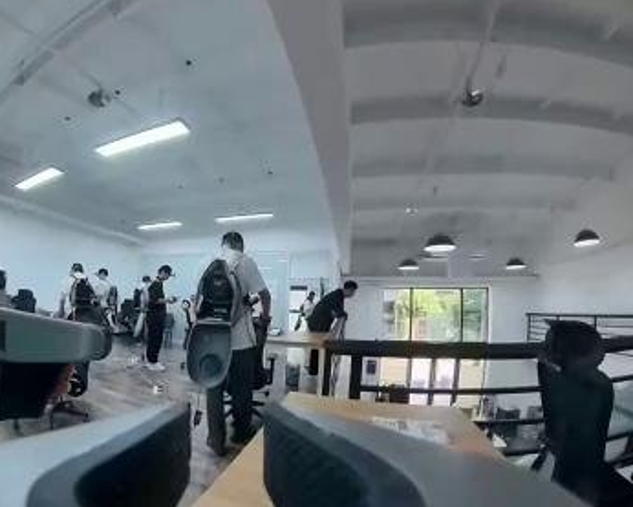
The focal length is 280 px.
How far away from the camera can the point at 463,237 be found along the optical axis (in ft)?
22.426

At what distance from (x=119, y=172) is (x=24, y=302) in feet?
10.253

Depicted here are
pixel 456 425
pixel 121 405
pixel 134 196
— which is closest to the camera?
pixel 456 425

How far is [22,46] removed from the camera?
126.7 cm

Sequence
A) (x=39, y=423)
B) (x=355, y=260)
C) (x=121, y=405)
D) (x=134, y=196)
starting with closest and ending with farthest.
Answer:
(x=39, y=423), (x=121, y=405), (x=134, y=196), (x=355, y=260)

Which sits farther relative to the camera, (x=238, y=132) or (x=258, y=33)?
(x=238, y=132)

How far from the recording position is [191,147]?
391.2 cm

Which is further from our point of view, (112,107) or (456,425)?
(112,107)

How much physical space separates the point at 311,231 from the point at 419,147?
2.802 m

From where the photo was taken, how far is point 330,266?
6.190 metres

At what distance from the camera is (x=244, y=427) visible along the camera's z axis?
199.6 cm

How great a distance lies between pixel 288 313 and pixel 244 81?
14.784ft

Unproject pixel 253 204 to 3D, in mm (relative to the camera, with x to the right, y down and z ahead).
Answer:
(-1332, -1093, 5879)

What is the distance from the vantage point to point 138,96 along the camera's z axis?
2.645 metres

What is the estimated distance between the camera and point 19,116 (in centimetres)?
208.8

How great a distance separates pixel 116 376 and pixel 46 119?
384.3 cm

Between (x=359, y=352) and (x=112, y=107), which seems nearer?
(x=359, y=352)

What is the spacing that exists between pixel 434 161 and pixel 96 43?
511.7cm

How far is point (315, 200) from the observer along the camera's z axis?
6311 mm

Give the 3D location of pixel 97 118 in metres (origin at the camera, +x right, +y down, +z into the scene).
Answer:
(-2.784, -1.942, 2.746)

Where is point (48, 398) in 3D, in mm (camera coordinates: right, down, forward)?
(-202, 116, 131)

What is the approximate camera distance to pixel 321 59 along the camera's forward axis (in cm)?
103.4

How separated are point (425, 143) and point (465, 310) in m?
4.146
